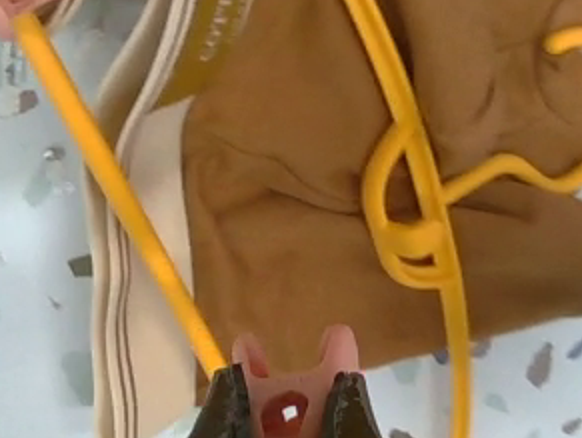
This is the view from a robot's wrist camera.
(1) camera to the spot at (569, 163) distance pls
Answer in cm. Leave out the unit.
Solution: 28.0
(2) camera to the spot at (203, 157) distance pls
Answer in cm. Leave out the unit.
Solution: 23.4
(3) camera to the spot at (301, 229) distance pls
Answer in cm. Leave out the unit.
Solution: 25.1
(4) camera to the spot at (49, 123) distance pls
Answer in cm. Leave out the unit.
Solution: 22.5
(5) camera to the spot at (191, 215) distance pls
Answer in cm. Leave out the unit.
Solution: 23.8
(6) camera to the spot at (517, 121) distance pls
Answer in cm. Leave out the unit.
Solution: 26.2
